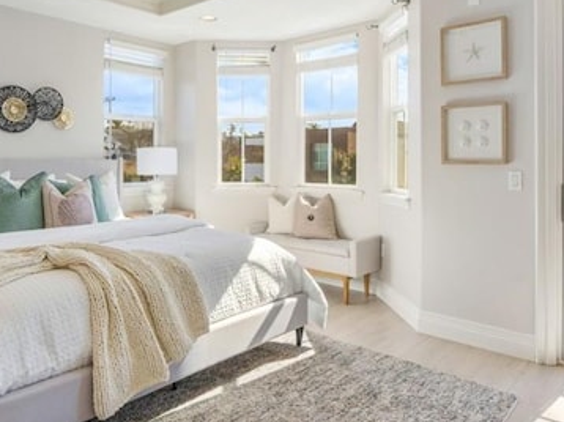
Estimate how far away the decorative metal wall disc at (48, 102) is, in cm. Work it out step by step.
Edges: (48, 86), (48, 121)
Real span ≈ 30.6 cm
Apparent span = 121 - 86 = 35 px
Focal length ≈ 490 px
Distance = focal length * real span / apparent span = 490 * 30.6 / 35 = 428.4 cm
